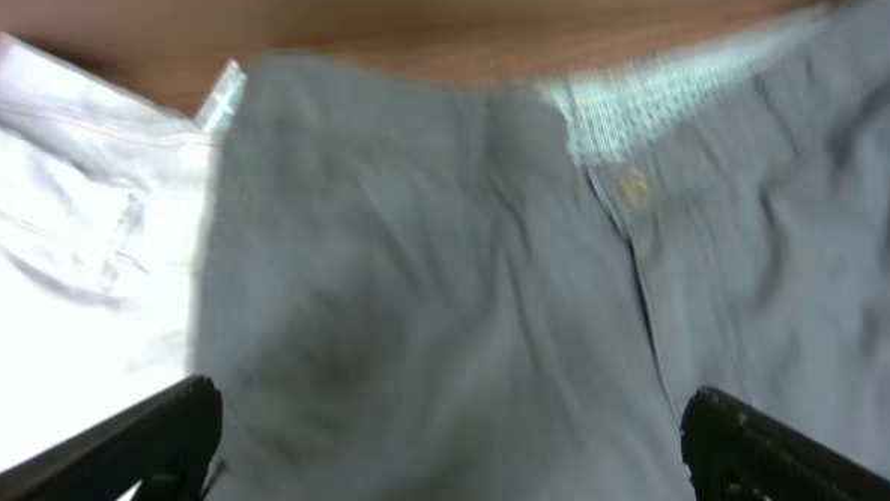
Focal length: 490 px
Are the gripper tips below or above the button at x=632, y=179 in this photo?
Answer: below
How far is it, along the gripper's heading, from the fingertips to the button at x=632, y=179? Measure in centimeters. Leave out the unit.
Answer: 18.9
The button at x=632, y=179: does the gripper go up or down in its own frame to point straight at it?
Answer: down
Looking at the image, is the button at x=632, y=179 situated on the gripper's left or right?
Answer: right
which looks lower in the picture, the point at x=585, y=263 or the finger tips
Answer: the finger tips
